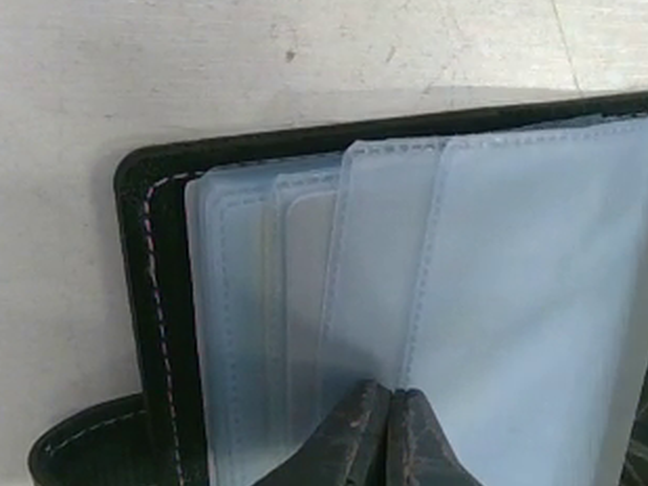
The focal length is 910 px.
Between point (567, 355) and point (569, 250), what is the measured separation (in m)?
0.021

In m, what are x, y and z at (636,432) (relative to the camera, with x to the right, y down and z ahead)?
(0.062, 0.037, 0.171)

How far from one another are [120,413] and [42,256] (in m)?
0.029

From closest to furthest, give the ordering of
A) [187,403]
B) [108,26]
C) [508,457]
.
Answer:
[108,26]
[187,403]
[508,457]

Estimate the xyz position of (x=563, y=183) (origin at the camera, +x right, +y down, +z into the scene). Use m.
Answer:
(0.038, -0.009, 0.142)

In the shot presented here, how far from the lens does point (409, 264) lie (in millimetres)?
140

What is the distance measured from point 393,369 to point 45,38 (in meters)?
0.072

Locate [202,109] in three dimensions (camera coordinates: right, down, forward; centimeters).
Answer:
(-1.6, -1.8, 12.8)

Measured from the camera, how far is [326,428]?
118 mm

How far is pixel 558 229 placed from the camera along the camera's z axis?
14.6 centimetres

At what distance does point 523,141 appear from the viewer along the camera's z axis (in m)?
0.137

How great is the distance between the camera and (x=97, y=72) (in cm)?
12.1

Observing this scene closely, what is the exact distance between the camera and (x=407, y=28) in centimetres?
13.1

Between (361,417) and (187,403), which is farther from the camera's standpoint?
(187,403)

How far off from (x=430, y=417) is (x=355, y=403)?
0.042ft

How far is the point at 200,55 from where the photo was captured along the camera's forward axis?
0.124 meters

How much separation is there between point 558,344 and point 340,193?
5.3cm

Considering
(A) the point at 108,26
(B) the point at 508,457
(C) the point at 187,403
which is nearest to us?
(A) the point at 108,26

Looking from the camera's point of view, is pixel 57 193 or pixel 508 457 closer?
pixel 57 193

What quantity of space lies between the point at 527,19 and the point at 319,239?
46 millimetres

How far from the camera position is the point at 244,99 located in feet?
0.423

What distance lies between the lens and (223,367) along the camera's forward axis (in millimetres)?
140
